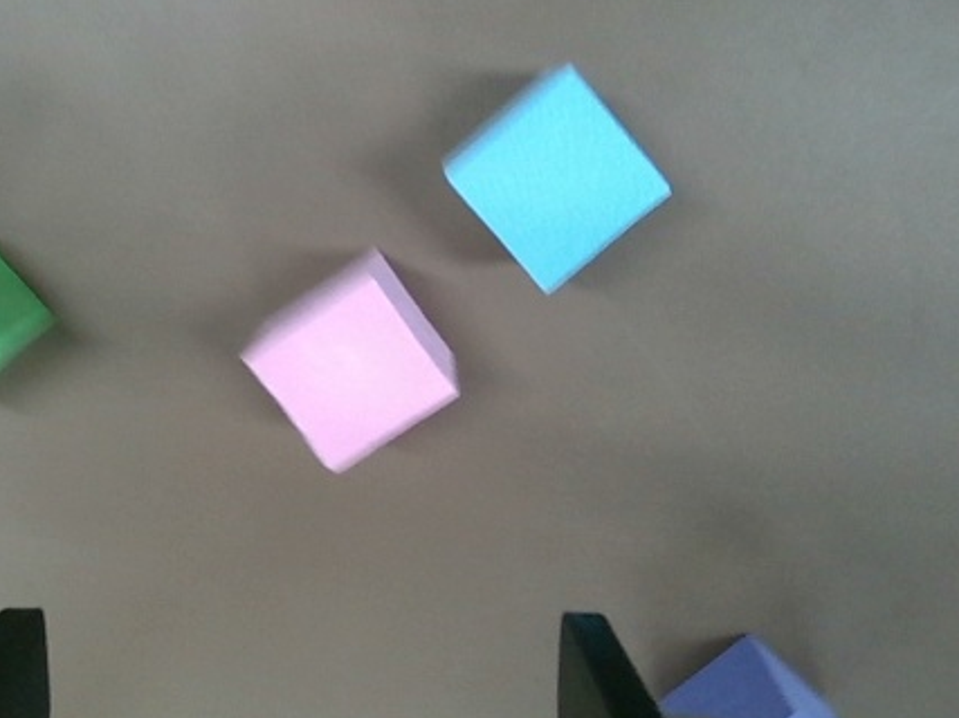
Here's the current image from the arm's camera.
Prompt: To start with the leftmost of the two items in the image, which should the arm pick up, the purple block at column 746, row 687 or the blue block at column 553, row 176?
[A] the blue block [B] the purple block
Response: A

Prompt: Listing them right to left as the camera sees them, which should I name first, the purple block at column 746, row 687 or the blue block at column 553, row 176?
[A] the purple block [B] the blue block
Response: A

